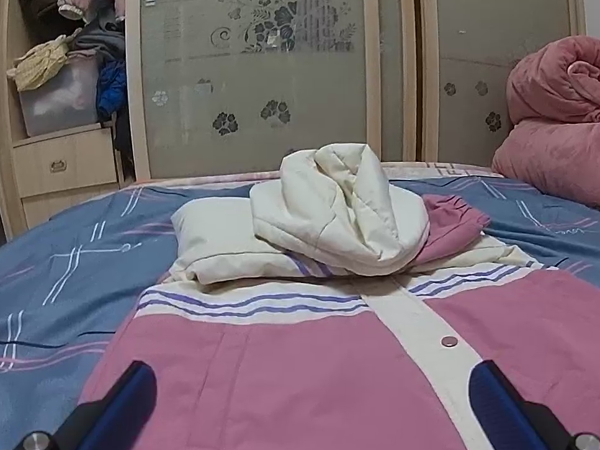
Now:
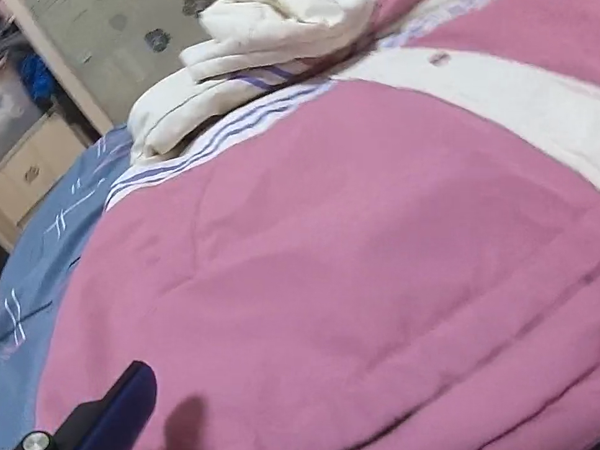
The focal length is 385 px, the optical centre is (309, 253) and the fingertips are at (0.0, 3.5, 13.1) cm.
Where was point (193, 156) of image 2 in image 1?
[227, 306]
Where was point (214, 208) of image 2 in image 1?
[246, 395]
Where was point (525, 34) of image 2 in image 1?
[520, 341]
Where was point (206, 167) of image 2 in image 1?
[238, 332]
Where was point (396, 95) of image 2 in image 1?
[403, 360]
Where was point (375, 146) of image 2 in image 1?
[374, 409]
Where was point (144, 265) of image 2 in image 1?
[175, 410]
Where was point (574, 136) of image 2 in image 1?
out of view
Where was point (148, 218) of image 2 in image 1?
[182, 359]
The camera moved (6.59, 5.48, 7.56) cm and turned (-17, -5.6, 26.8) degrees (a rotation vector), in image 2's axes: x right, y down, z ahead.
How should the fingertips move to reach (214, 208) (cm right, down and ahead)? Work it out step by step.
Match in image 1: (246, 395)
Lens distortion: small
Without the rotation = (246, 395) rotated by (17, 5.6, -26.8) degrees = (326, 282)
Parallax in x = 326 - 214 = 112 px
Pixels from centre = 326 - 309 = 17 px
Depth = (focal length * move right - pixels from centre * move ahead) / parallax = (385 * 6.59 - 17 * 7.56) / 112 = (2537.15 - 128.52) / 112 = 2408.63 / 112 = 21.5 cm
Right of the camera = (x - centre x) * depth / focal length = (214 - 309) * 21.5 / 385 = -5.3 cm
Down from the camera = (y - centre y) * depth / focal length = (208 - 253) * 21.5 / 385 = -2.5 cm
Offset = (right, down, depth) - fingertips = (-5.3, -2.5, 21.5) - (0.0, 3.5, 13.1) = (-5.3, -6.0, 8.4) cm
Between the fingers? no
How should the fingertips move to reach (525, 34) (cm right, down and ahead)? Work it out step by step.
Match in image 1: (520, 341)
Lens distortion: too large to triangulate
Depth: about 21.7 cm
Right of the camera: about 15.9 cm
Down from the camera: about -16.2 cm
Offset = (right, down, depth) - fingertips = (15.9, -16.2, 21.7) - (0.0, 3.5, 13.1) = (15.9, -19.7, 8.6) cm
Between the fingers? no
